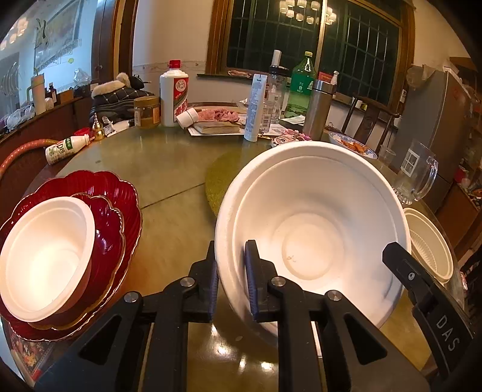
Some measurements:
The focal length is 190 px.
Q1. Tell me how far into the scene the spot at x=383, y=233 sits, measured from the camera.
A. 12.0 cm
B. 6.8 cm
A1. A.

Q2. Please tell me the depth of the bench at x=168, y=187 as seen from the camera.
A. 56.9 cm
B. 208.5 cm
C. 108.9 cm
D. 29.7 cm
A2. D.

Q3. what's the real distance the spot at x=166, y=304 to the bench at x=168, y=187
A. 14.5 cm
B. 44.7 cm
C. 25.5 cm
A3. C.

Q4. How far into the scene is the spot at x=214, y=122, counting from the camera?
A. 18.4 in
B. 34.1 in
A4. A.

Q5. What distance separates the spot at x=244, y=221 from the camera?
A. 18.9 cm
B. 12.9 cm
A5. B.

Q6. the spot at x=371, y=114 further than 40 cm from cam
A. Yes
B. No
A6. A.

